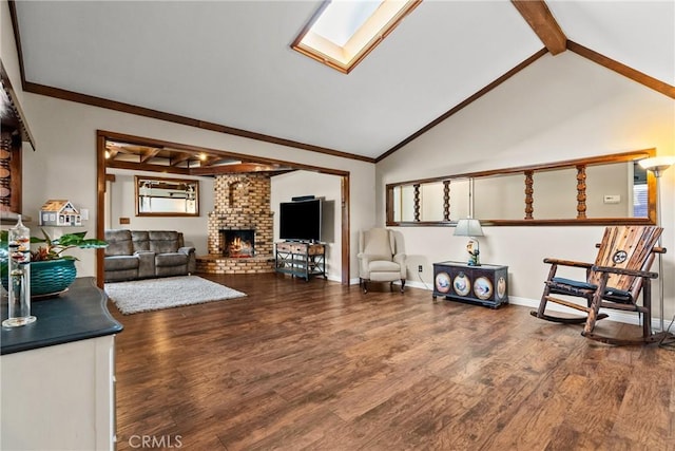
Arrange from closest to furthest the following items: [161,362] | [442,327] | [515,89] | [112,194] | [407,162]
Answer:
1. [161,362]
2. [442,327]
3. [515,89]
4. [407,162]
5. [112,194]

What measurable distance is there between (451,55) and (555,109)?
144 centimetres

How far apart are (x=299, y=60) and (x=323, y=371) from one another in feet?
9.47

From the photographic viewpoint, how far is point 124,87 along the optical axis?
3.12 m

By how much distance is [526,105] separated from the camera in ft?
13.5

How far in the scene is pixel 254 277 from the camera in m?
6.53

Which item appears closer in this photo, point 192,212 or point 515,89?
point 515,89

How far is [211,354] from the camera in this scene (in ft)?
8.31

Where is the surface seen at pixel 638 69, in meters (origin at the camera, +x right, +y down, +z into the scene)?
(3.00, -1.56, 3.24)

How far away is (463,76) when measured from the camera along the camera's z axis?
403cm

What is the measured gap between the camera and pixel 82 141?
10.3ft

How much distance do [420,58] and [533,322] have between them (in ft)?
10.1

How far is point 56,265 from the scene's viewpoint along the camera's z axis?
1.39 metres

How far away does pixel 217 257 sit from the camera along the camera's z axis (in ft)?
24.0

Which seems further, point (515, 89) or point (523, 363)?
point (515, 89)

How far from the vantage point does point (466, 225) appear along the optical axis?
14.0 ft

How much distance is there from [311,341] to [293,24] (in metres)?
2.77

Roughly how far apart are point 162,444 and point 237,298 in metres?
3.06

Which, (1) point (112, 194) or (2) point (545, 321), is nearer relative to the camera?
(2) point (545, 321)

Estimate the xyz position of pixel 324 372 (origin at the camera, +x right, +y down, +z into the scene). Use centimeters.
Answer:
(-9, 101, 224)

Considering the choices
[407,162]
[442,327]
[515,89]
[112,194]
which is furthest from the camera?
[112,194]

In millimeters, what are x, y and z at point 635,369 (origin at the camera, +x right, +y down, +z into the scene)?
(2103, 1013, 2295)

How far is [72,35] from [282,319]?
304 cm
